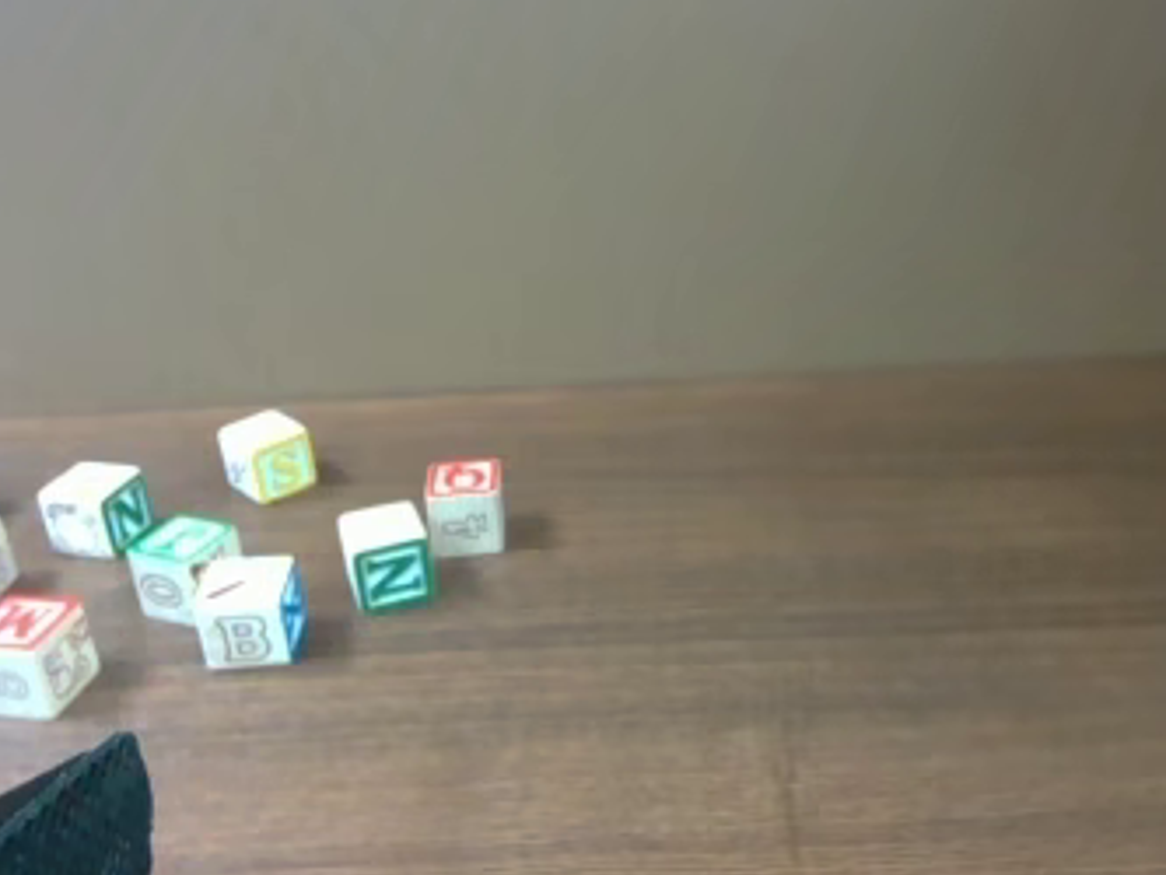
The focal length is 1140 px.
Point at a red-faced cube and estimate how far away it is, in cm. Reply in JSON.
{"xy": [26, 656], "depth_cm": 38.1}
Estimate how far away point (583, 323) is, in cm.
62.3
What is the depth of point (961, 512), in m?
0.504
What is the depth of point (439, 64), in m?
0.557
